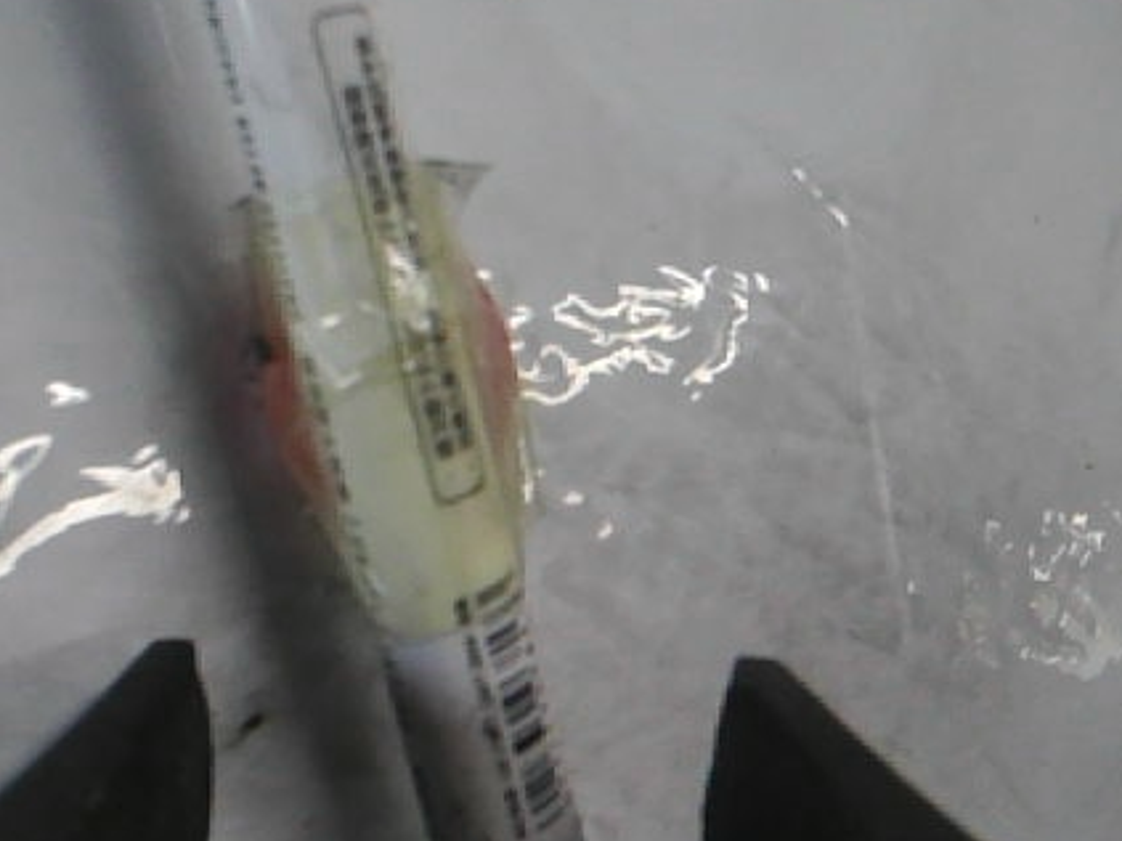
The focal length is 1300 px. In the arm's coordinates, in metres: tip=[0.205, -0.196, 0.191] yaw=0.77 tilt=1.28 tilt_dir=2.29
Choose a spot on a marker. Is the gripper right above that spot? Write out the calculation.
Marker: at (383, 404)
Where the gripper would land: (458, 746)
Offset right in the image: about -0.012 m
Offset up in the image: about 0.013 m
Image right, in the arm's axes = (cos(yaw), sin(yaw)) = (cos(0.77), sin(0.77)) = (0.718, 0.696)
Image up, in the arm's axes = (-sin(yaw), cos(yaw)) = (-0.696, 0.718)
Move = offset right * image right + offset up * image up = -0.012 * (0.718, 0.696) + 0.013 * (-0.696, 0.718) = (-0.018, 0.001) m
New position = tip + move = (0.205, -0.196) + (-0.018, 0.001) = (0.187, -0.195) m
Distance to move = sqrt((-0.018)^2 + 0.001^2) = 0.018 m
Lined up (within 0.02 m)? 0.018 < 0.02, so yes
